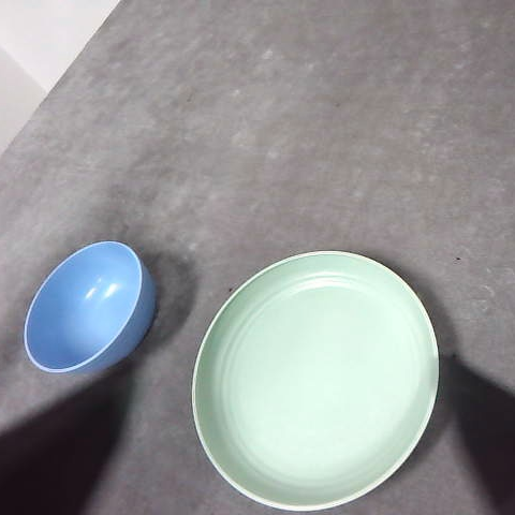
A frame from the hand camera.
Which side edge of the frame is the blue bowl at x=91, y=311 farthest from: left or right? right
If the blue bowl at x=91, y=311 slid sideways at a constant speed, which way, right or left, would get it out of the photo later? right
